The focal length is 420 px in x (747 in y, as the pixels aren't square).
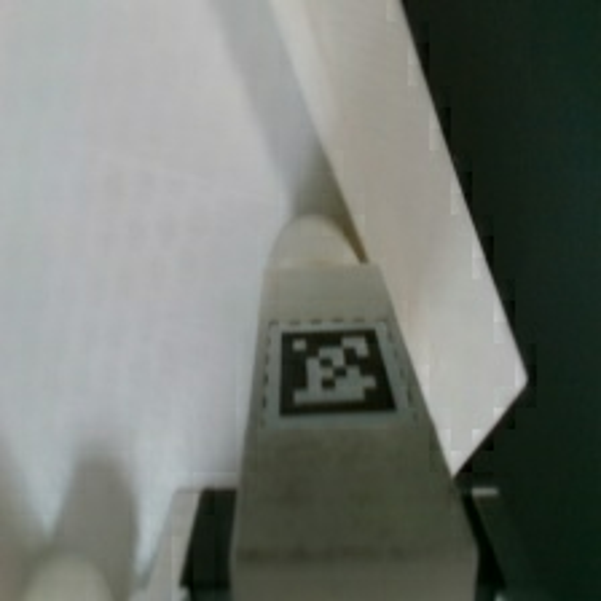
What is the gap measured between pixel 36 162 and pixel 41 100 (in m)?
0.011

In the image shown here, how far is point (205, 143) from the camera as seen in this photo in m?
0.137

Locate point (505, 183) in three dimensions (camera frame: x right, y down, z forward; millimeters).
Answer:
(69, -22, 147)

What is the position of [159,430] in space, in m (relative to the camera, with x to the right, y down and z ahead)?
(-0.051, 0.027, 0.150)

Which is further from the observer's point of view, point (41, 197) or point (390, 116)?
point (41, 197)

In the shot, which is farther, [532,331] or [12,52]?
[532,331]

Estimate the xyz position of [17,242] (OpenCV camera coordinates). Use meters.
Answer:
(-0.094, -0.010, 0.139)

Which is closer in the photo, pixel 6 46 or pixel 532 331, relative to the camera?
pixel 6 46

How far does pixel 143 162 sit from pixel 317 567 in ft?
0.356

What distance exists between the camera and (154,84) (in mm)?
134

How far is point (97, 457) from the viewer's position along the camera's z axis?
0.151m

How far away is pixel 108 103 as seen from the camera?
13.4cm

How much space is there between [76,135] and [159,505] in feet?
0.252

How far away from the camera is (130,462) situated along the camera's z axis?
0.498 feet

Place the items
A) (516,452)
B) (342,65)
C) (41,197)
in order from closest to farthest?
(342,65), (41,197), (516,452)

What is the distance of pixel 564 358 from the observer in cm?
15.7

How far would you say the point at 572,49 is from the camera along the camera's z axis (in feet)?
0.464

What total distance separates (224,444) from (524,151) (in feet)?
0.391

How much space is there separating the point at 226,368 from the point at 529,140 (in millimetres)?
113

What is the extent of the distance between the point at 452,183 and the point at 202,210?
0.256ft

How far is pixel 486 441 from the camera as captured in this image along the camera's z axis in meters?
0.160

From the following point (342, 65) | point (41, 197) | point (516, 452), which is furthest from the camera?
point (516, 452)

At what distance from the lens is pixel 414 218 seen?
0.119 meters
